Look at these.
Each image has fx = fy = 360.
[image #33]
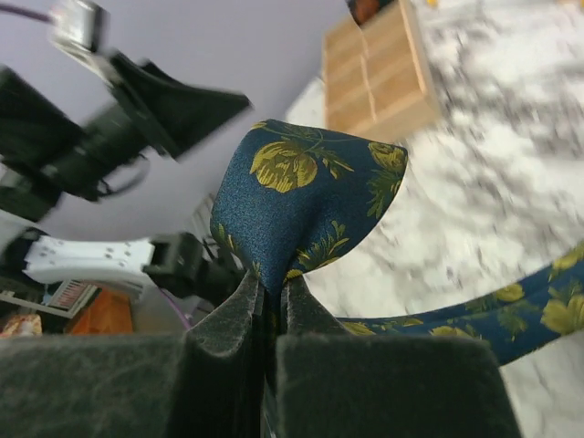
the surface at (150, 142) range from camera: 33 centimeters
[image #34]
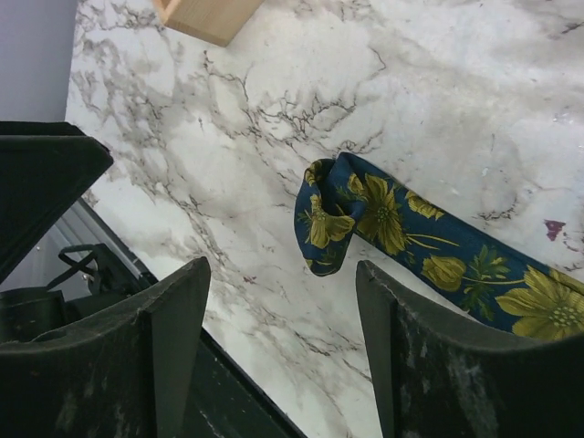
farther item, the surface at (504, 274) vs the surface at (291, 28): The surface at (291, 28)
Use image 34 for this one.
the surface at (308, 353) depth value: 25 centimeters
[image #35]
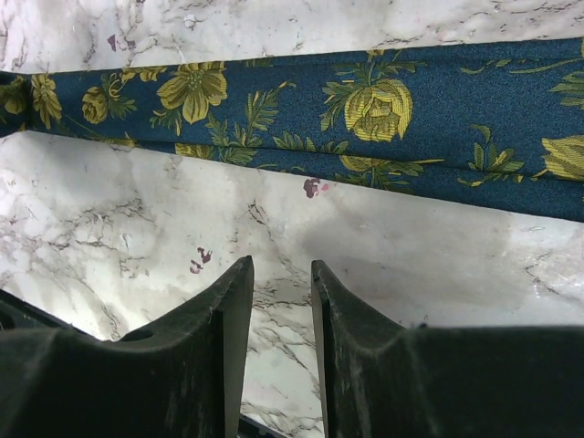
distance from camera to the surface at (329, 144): 14 centimeters
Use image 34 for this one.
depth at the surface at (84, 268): 44 centimeters
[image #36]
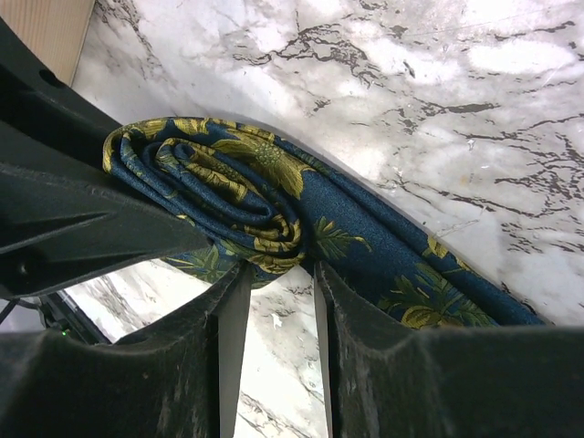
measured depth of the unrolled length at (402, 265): 12 centimeters
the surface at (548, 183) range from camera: 10 centimeters
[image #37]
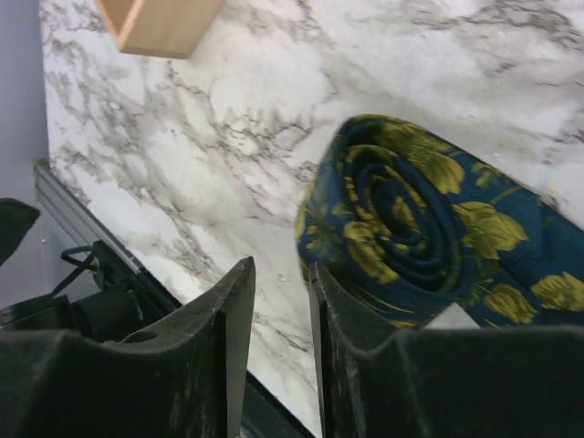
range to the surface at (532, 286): 15 centimeters
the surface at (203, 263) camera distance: 32 centimeters
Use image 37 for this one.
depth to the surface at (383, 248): 13 centimeters
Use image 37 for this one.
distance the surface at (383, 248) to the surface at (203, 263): 23 centimeters
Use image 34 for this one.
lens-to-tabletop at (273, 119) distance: 25 centimeters
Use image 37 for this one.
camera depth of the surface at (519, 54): 15 centimeters
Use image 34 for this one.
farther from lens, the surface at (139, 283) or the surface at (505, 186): The surface at (139, 283)
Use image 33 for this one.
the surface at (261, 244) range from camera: 12 centimeters
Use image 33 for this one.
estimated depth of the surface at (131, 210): 80 centimeters
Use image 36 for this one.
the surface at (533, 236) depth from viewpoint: 10 centimeters
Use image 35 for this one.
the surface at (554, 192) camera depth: 11 centimeters
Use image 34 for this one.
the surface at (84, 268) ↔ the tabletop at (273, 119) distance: 33 centimeters
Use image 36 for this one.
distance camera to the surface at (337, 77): 13 centimeters
